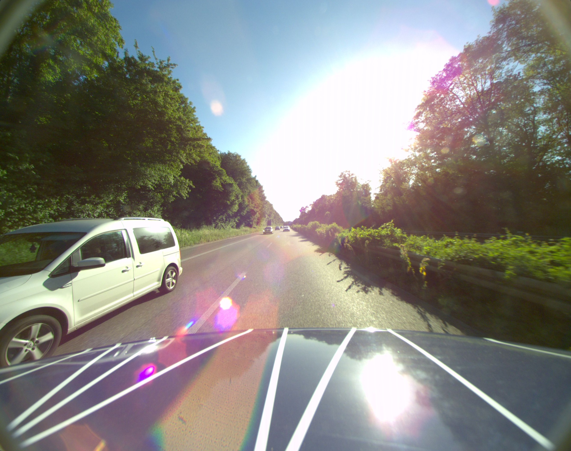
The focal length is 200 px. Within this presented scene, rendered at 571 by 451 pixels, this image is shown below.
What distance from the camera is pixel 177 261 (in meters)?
5.36

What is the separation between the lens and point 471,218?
20.8 metres

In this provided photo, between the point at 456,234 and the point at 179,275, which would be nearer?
the point at 179,275

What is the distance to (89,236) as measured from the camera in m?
3.37

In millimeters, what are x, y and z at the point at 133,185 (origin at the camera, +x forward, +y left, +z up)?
(14441, 11056, 3071)

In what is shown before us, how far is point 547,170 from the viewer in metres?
15.6

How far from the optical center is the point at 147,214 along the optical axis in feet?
55.8

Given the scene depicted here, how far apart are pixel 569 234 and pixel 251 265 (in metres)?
21.0

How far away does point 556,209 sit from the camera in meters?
14.4

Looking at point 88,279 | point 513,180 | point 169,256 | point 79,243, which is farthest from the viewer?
point 513,180

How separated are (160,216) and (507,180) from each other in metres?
33.5

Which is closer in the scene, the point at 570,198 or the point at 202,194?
the point at 570,198

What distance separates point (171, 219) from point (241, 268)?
17.4 metres

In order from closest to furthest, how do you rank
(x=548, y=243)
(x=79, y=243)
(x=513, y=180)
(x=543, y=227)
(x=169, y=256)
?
(x=79, y=243) → (x=169, y=256) → (x=548, y=243) → (x=543, y=227) → (x=513, y=180)

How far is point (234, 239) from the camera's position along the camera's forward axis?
24.7 m

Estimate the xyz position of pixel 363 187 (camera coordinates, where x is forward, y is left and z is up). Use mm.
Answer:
(77983, -29744, 15507)

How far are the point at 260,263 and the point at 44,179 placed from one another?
1166 centimetres

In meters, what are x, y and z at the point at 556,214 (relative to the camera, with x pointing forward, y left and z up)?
(14.36, -19.33, 0.93)

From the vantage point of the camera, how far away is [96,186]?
1452 cm

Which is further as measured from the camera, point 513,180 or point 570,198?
point 513,180

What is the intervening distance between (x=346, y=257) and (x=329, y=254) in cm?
174

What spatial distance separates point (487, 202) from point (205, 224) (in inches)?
1335

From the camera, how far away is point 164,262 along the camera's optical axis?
4.75 m
